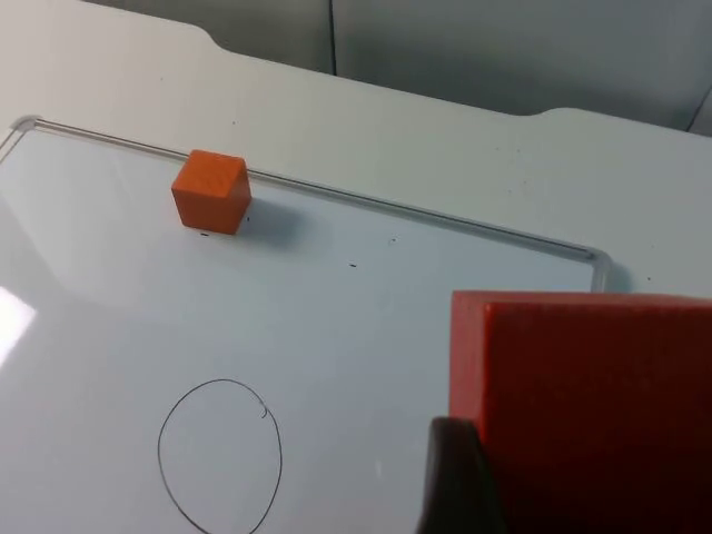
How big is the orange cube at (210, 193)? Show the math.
True size: about 6.9 cm
Edge pixels: (204, 230), (218, 153)
Apparent size = sqrt((218 - 204)^2 + (230 - 153)^2) = 78 px
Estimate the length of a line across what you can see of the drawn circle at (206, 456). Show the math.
True size: about 9.0 cm
Edge pixels: (158, 456), (282, 456)
Apparent size = 282 - 158 = 124 px
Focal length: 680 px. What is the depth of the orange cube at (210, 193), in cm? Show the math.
Depth = focal length * true size / apparent size = 680 * 6.9 / 78 = 60.2 cm
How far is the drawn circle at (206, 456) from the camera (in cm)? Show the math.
Depth = focal length * true size / apparent size = 680 * 9.0 / 124 = 49.4 cm
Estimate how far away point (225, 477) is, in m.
0.492
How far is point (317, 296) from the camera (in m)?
0.577
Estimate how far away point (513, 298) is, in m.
0.111
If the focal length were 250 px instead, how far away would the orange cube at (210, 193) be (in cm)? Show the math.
Depth = focal length * true size / apparent size = 250 * 6.9 / 78 = 22.1 cm
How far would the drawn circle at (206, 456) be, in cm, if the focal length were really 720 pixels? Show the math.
Depth = focal length * true size / apparent size = 720 * 9.0 / 124 = 52.3 cm
